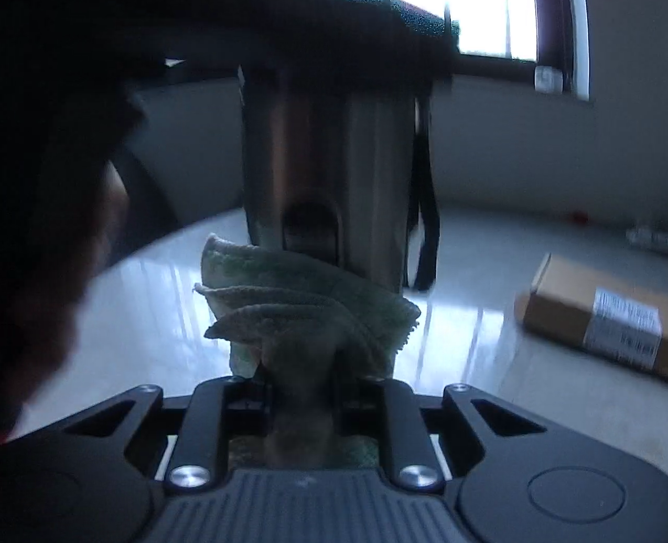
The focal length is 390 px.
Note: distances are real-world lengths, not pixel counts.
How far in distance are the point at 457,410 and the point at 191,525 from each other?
5.8 cm

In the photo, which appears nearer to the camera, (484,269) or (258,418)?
(258,418)

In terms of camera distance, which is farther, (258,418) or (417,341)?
(417,341)

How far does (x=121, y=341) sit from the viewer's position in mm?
431

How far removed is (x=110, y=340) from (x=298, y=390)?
435 millimetres

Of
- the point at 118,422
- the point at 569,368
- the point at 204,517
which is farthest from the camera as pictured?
the point at 569,368

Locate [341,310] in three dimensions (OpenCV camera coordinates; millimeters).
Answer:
(2, 11, 109)

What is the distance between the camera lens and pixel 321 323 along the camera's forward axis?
0.343 feet

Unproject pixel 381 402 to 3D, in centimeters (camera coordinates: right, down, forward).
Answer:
(1.1, 3.0, 8.6)

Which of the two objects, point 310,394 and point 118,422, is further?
point 310,394

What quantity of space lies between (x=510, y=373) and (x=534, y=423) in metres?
0.31

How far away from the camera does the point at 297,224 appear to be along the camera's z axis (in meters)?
0.12

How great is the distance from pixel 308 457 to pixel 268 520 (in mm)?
61

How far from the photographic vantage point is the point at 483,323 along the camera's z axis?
1.413 ft

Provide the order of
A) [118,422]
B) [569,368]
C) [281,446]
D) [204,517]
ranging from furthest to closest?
[569,368], [281,446], [118,422], [204,517]

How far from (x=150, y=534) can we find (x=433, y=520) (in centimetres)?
4.0

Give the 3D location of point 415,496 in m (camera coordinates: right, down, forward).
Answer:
(0.013, 0.034, 0.052)

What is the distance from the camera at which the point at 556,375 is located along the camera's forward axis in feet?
1.08

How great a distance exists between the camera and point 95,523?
0.131ft

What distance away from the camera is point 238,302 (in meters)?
0.11

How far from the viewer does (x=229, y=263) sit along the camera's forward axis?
0.367ft

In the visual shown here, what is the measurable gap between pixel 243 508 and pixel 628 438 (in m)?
0.34

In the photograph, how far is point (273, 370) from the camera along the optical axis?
0.10 m
